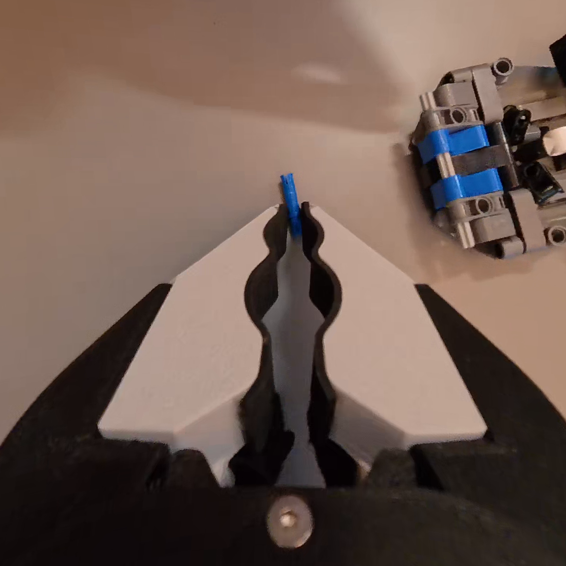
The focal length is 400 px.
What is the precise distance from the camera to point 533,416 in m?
0.067

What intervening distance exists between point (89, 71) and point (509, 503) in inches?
7.37

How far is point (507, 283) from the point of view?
15.2cm

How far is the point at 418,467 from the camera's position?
2.47 inches

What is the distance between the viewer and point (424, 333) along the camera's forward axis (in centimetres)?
8.2

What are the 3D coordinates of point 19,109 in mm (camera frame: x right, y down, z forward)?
(-104, -70, 156)

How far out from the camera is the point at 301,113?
0.505ft

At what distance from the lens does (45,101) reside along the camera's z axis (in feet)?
0.511

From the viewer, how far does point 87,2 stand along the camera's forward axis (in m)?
0.155

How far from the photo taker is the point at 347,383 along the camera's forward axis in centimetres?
7.3

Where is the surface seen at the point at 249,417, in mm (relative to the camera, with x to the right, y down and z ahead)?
(-6, 23, 73)

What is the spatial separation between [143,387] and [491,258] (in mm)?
135

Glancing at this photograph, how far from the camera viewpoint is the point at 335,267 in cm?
10.0

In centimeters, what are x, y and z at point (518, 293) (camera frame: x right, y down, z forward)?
(9.2, 0.4, 15.2)
